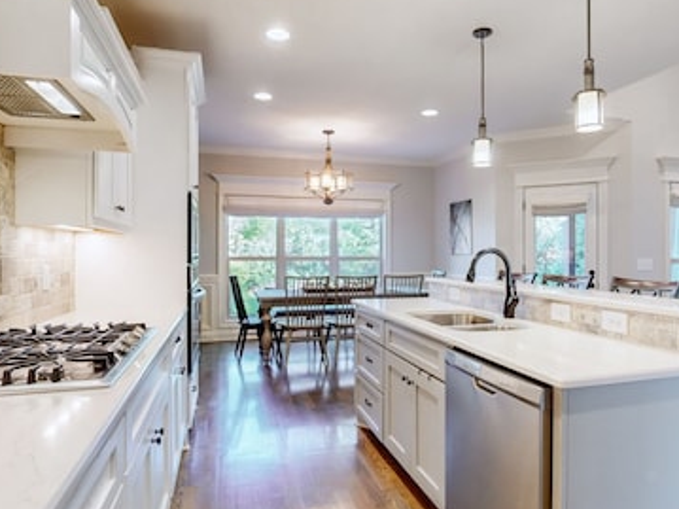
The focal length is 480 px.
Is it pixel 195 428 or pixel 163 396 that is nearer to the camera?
pixel 163 396

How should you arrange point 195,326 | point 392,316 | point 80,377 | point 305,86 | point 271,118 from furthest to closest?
point 271,118
point 305,86
point 195,326
point 392,316
point 80,377

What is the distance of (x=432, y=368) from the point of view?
2113mm

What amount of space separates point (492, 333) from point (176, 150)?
6.88 ft

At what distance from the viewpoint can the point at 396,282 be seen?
6.63 metres

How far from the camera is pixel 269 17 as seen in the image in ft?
9.04

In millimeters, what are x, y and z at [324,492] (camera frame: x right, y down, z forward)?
(-68, 1215, 2445)

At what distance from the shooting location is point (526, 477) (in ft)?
4.78

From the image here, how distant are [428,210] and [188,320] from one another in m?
4.99

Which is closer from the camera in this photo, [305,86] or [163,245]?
[163,245]

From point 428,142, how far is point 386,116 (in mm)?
1311

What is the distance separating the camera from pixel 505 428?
155 centimetres

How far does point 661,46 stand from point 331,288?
343cm

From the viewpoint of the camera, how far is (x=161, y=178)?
290 centimetres

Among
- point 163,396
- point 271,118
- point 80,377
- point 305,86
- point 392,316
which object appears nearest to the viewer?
point 80,377

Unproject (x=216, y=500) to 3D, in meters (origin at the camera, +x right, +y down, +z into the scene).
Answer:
(-0.60, 1.22, 2.41)

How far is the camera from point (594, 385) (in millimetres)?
1363

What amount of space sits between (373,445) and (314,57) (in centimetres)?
261

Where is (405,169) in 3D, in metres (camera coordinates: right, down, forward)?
(1.02, -1.28, 7.11)

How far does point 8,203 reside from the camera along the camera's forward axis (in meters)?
1.97

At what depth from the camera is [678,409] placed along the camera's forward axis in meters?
1.45

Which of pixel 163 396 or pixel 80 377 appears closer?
pixel 80 377

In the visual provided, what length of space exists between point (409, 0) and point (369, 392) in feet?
7.52
